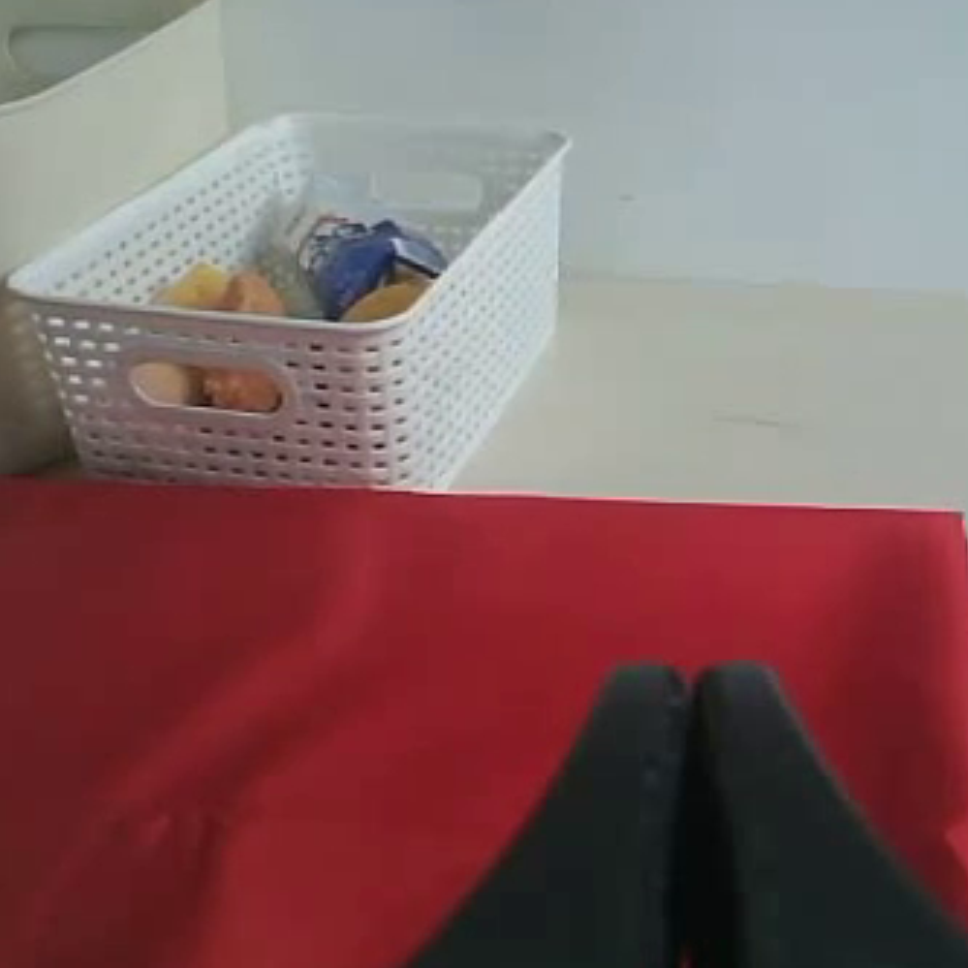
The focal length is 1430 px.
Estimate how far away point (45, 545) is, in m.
0.48
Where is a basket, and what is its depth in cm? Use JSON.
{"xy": [390, 399], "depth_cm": 48.1}
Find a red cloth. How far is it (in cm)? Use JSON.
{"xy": [204, 745], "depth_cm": 40.1}
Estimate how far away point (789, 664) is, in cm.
42.3
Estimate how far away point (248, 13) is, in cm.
68.0
